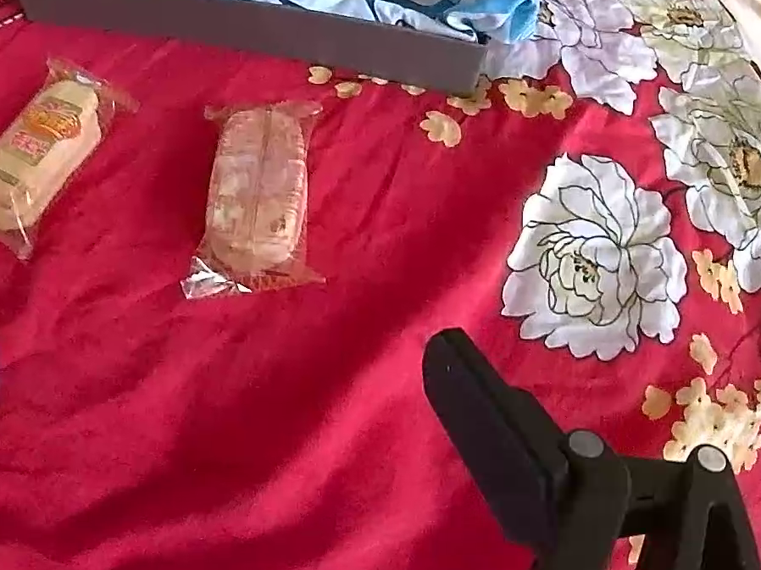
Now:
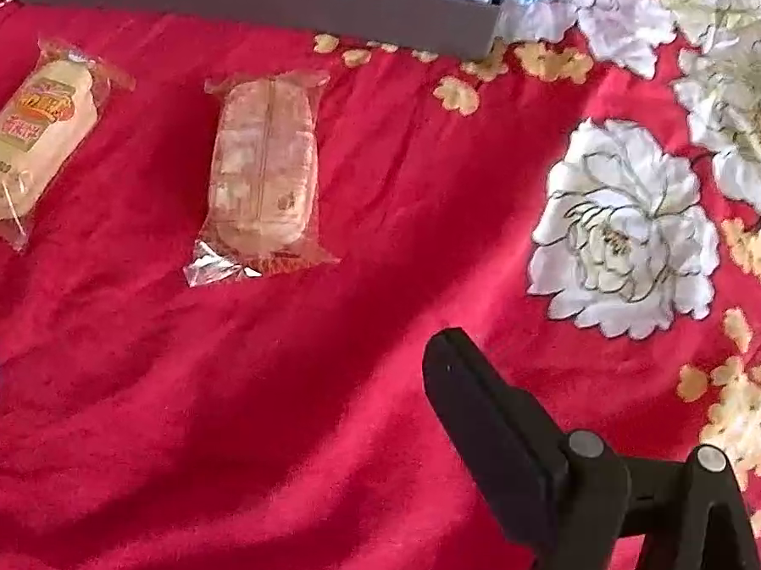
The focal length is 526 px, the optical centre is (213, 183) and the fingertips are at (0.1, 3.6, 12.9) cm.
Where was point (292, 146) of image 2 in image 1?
[285, 173]
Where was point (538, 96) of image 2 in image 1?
[519, 131]
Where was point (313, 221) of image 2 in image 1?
[302, 243]
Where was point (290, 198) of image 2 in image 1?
[281, 221]
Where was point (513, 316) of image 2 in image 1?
[487, 335]
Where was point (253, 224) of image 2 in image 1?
[247, 243]
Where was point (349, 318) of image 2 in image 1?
[335, 333]
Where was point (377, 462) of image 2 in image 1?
[358, 467]
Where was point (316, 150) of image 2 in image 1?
[306, 177]
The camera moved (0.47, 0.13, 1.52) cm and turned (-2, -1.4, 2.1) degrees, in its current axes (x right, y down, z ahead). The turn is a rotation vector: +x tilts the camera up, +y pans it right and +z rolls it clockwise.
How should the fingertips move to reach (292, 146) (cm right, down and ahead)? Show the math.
Same point in image 1: (285, 173)
Lens distortion: small
Without the rotation = (285, 173) rotated by (2, 1.4, -2.1) degrees = (297, 152)
Disparity in y = 152 - 146 = 6 px, too small to triangulate
Depth ≈ 20.0 cm
Right of the camera = (x - centre x) * depth / focal length = (292 - 213) * 20.0 / 526 = 3.0 cm
Down from the camera = (y - centre y) * depth / focal length = (146 - 183) * 20.0 / 526 = -1.4 cm
From the fingertips = (right, down, depth) - fingertips = (3.0, -1.4, 20.0) - (0.1, 3.6, 12.9) = (2.9, -5.0, 7.1) cm
Is that point where the fingertips would close? no
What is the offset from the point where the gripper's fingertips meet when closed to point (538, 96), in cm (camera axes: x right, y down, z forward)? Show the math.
Same point in image 1: (519, 131)
Lens distortion: too large to triangulate
Depth ≈ 21.3 cm
Right of the camera ≈ 15.5 cm
Down from the camera ≈ -4.1 cm
From the fingertips = (right, down, depth) - fingertips = (15.5, -4.1, 21.3) - (0.1, 3.6, 12.9) = (15.4, -7.7, 8.4) cm
Is that point where the fingertips would close? no
